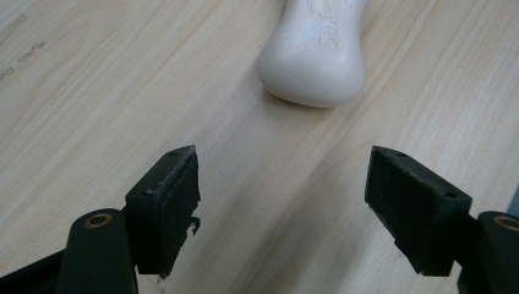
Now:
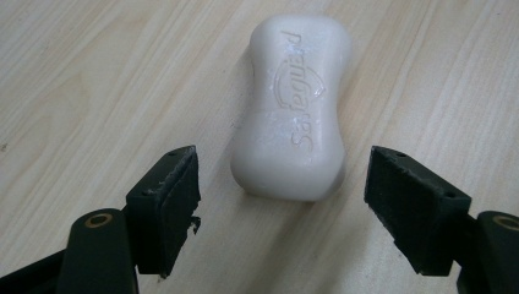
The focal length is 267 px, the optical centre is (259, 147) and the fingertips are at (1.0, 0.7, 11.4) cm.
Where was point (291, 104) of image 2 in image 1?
[321, 13]
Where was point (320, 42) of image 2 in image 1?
out of view
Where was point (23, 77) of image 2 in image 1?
out of view
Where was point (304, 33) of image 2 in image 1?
out of view
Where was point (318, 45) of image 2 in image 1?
out of view
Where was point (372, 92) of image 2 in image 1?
[391, 31]
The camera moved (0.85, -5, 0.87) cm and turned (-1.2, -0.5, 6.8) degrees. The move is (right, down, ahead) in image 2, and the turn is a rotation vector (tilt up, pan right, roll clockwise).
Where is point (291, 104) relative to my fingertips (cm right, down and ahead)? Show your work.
Match in image 1: (321, 13)
Lens distortion: small
Without the rotation = (321, 13) rotated by (1.2, 0.5, -6.8) degrees = (307, -1)
Shift in y = -1 - 104 = -105 px
Pixels from centre = -1 - 147 = -148 px
Depth = (focal length * move down - pixels from centre * move ahead) / shift = (267 * (-5) - (-148) * 0.87) / (-105) = (-1335 - (-128.76)) / (-105) = -1206.24 / (-105) = 11.5 cm
Right of the camera = (x - centre x) * depth / focal length = (291 - 259) * 11.5 / 267 = 1.4 cm
Down from the camera = (y - centre y) * depth / focal length = (104 - 147) * 11.5 / 267 = -1.9 cm
From the fingertips = (right, down, depth) - fingertips = (1.4, -1.9, 11.5) - (1.0, 0.7, 11.4) = (0.4, -2.6, 0.1) cm
Would the fingertips close on that exact spot? no
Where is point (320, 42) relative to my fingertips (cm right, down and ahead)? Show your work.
Match in image 1: out of view, so can't triangulate
Depth: about 12.2 cm
Right of the camera = (x - centre x) * depth / focal length = (320 - 259) * 12.2 / 267 = 2.8 cm
Down from the camera = (y - centre y) * depth / focal length = (42 - 147) * 12.2 / 267 = -4.8 cm
From the fingertips = (right, down, depth) - fingertips = (2.8, -4.8, 12.2) - (1.0, 0.7, 11.4) = (1.8, -5.5, 0.8) cm
Would the fingertips close on that exact spot? no
